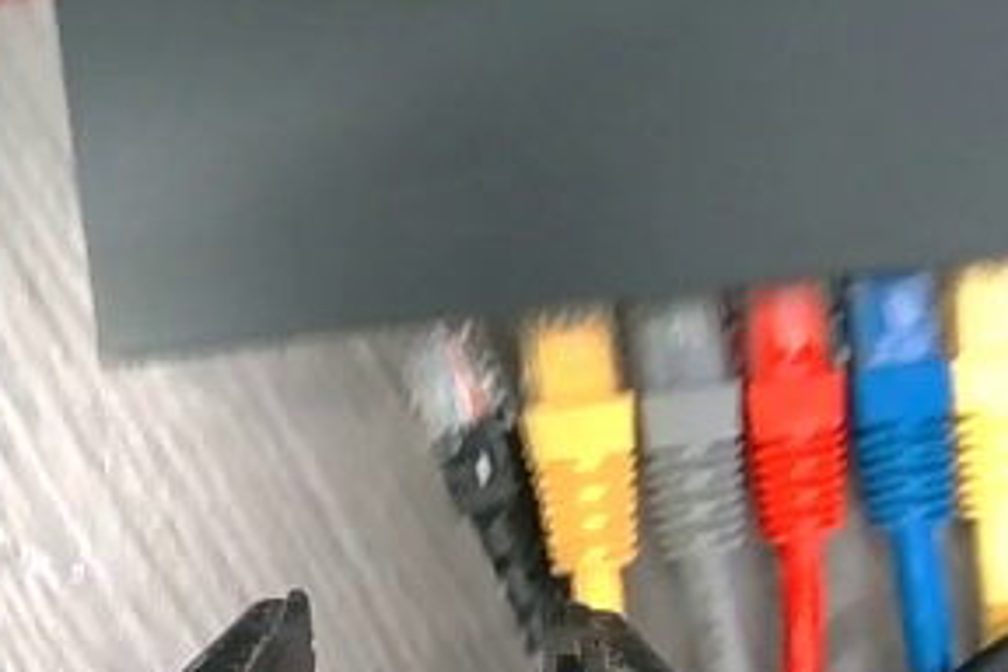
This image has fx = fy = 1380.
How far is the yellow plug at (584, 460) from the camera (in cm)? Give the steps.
True size ≈ 1.3 cm
Edges: (534, 462), (636, 459)
Apparent size = √((636 − 534)² + (462 − 459)²) = 102 px
Distance from the camera = focal length × true size / apparent size = 1380 × 1.3 / 102 = 17.6 cm
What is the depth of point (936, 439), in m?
0.181
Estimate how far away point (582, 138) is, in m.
0.163
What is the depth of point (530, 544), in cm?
19.0
